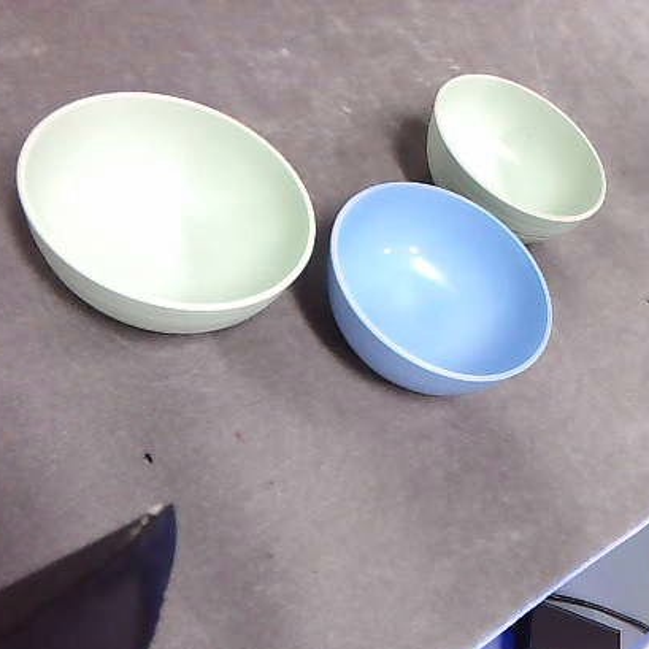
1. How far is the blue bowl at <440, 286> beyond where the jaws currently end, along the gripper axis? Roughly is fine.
The approach depth from the fingertips to the blue bowl at <440, 286> is about 0.34 metres.
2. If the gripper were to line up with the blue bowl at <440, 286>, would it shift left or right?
Compared with the jaws, the blue bowl at <440, 286> is off to the right.
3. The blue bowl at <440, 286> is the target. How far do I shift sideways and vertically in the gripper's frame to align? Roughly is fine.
The alignment correction needed for the blue bowl at <440, 286> in the tool frame is 0.01 metres right and 0.03 metres down.
